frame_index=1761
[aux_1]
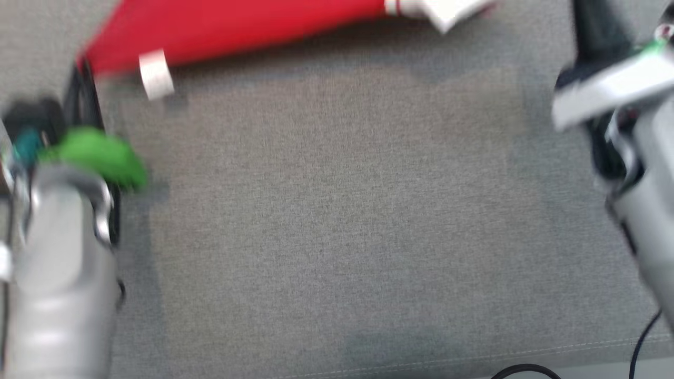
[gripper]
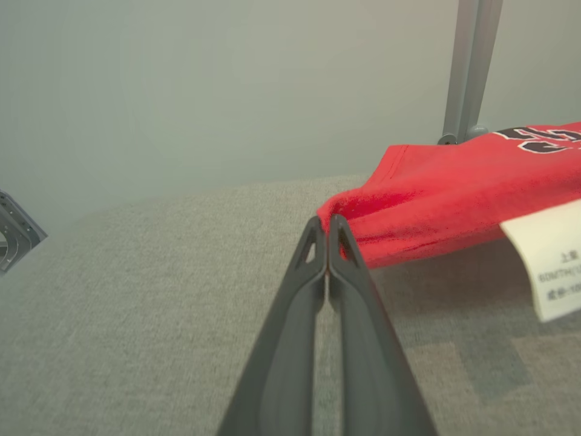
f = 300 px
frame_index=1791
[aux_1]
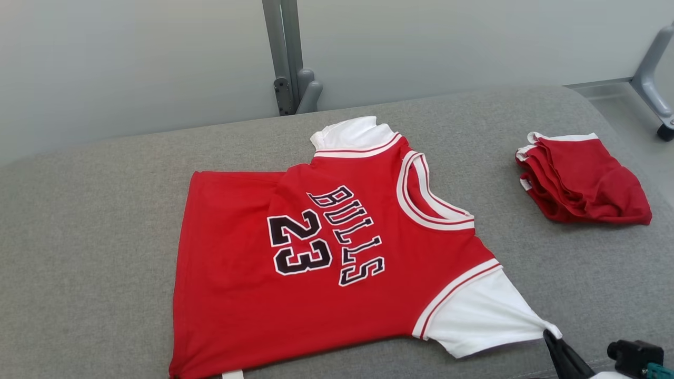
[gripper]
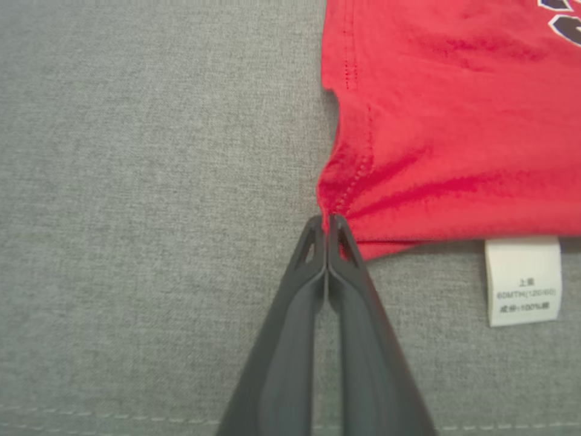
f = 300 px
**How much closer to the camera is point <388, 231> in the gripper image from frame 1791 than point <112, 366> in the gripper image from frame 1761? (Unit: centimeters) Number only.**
3.5

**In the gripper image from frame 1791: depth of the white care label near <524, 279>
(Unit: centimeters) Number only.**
9.8

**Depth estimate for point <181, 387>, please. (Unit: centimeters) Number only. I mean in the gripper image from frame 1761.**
13.1

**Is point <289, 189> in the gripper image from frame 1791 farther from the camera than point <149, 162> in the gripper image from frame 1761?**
No

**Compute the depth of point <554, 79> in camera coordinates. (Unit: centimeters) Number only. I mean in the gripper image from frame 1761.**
45.8

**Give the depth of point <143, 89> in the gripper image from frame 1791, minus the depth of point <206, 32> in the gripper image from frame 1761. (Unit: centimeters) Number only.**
-33.3

